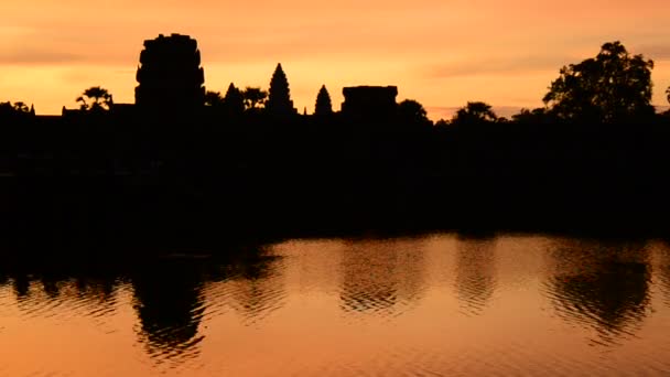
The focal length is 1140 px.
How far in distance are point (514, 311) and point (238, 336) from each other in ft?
45.4

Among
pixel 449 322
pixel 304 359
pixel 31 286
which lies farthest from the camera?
pixel 31 286

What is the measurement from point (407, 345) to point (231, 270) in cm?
2632

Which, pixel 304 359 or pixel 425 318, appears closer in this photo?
pixel 304 359

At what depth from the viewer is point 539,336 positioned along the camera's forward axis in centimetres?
4584

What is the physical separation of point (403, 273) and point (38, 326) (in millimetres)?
25154

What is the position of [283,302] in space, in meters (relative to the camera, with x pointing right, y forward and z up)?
(-2.52, 55.94, -5.62)

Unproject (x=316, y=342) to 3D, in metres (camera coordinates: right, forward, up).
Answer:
(-0.72, 45.16, -6.11)

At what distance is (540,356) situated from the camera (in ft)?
138

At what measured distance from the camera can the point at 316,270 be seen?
227 feet

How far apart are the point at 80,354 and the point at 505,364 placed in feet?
51.7

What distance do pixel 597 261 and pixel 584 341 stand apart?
2991cm

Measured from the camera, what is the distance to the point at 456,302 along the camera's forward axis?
5562 centimetres

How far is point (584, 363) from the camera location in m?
40.6

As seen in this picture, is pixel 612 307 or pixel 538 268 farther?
pixel 538 268

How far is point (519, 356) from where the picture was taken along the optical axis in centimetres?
4188

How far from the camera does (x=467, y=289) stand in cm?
6009

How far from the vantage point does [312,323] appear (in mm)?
49781

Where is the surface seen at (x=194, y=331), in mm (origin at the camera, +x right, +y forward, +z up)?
(-5872, 47469, -5964)

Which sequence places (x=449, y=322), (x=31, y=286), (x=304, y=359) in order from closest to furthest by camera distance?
(x=304, y=359) < (x=449, y=322) < (x=31, y=286)

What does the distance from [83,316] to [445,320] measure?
1622 cm

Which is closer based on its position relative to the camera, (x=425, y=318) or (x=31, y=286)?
(x=425, y=318)

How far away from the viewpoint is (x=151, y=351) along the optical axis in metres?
43.3
